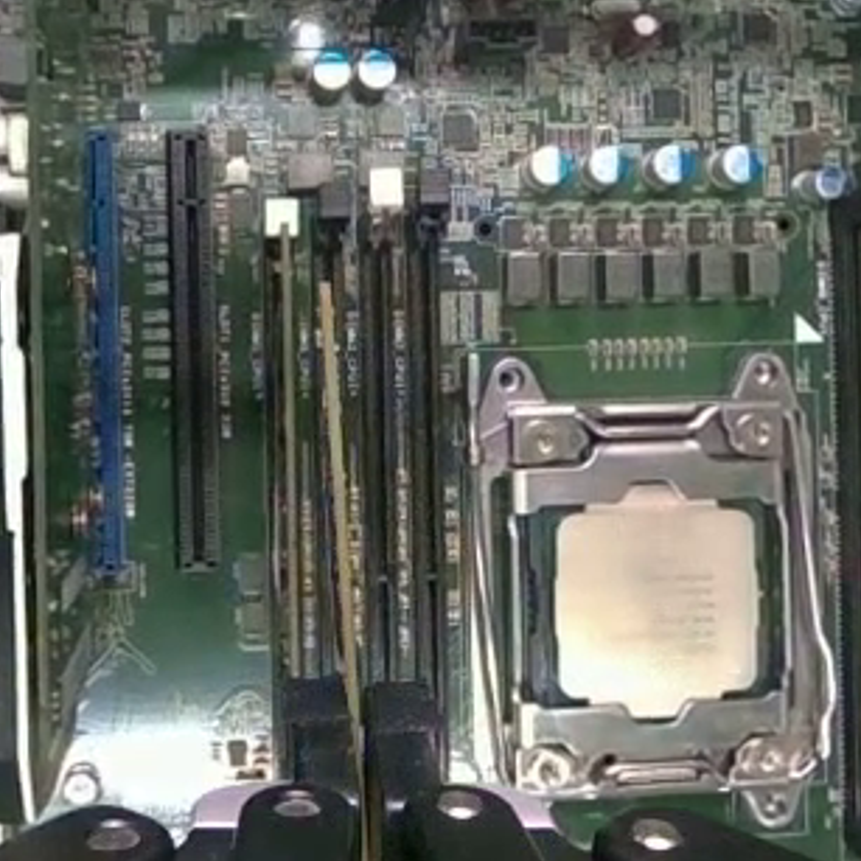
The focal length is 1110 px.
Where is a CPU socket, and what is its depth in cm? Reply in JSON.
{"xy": [649, 640], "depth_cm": 23.2}
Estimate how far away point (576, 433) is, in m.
0.24
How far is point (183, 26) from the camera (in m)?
0.24
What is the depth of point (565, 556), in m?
0.23
